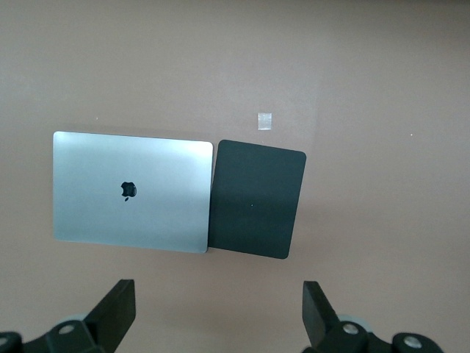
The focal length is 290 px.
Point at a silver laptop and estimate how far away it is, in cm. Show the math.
Location: (128, 190)
Edge pixels: (53, 186), (209, 197)
Size in the image = √((209 - 53)² + (197 - 186)²) = 156 px
Physical size ≈ 30.3 cm
Distance = focal length · physical size / size in the image = 290 · 30.3 / 156 = 56.3 cm
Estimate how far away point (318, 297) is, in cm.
12.8
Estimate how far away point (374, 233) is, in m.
0.533
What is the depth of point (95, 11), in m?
0.511
